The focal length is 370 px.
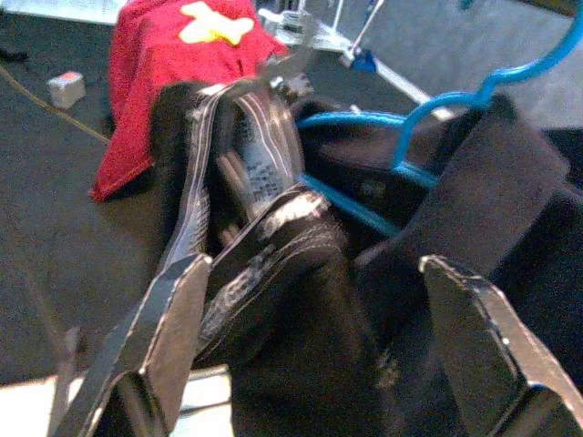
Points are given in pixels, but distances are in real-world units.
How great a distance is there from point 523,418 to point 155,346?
70 millimetres

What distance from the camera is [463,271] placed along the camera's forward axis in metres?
0.096

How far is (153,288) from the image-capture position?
8.6cm

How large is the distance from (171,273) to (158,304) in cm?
1.2

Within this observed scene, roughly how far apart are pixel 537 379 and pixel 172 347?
2.76 inches

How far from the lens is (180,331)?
84 mm

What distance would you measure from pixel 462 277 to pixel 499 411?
0.102ft

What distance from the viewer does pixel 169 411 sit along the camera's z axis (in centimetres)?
7.6

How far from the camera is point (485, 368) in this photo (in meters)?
0.077

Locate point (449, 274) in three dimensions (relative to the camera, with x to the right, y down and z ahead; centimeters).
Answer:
(4.0, 1.5, 9.6)

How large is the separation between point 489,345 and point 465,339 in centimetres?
1.0

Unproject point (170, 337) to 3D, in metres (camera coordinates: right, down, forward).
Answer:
(-0.026, 0.025, 0.078)

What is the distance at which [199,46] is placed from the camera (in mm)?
986

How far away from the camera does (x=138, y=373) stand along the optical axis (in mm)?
66

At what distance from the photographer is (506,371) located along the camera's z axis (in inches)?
2.75

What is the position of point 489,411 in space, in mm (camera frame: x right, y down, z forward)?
(40, 40, 75)

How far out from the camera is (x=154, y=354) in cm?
7.0
